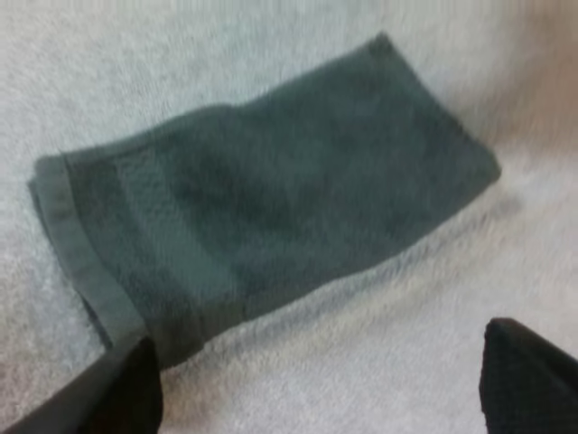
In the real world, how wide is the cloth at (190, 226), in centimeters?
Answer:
13.1 centimeters
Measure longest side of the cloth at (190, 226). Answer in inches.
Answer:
11.0 inches
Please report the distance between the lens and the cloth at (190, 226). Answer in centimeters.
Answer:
33.4 centimeters
